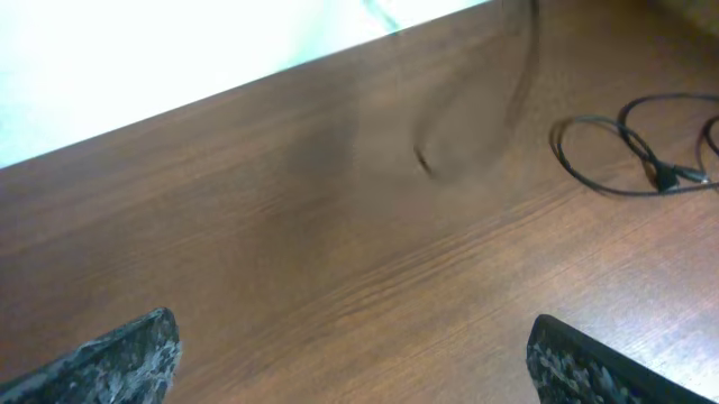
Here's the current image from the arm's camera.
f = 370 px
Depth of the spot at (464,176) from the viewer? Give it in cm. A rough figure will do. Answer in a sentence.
I'd estimate 52 centimeters.
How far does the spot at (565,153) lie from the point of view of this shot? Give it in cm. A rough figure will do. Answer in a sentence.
The spot at (565,153) sits about 54 centimeters away.
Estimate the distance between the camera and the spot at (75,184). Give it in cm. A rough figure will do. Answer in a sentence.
That's 51 centimeters.
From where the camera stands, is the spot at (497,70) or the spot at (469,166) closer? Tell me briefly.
Going with the spot at (469,166).
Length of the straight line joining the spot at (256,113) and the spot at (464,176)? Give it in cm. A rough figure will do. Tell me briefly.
About 33 centimeters apart.
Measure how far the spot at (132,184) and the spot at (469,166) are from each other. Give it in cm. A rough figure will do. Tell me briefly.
Approximately 48 centimeters.
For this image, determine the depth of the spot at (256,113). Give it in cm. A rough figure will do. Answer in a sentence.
Its depth is about 57 centimeters.
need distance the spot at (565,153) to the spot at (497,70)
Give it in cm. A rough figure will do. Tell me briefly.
Straight line: 19 centimeters.
